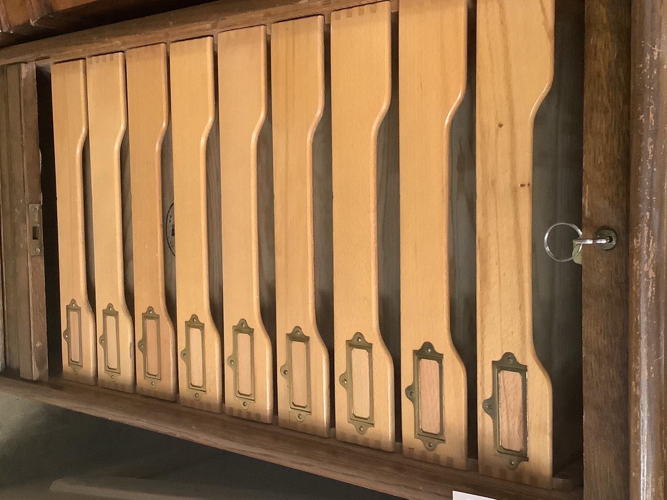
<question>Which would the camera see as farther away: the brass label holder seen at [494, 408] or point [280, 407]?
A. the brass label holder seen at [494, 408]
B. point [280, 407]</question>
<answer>B</answer>
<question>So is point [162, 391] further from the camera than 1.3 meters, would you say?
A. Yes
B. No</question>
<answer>B</answer>
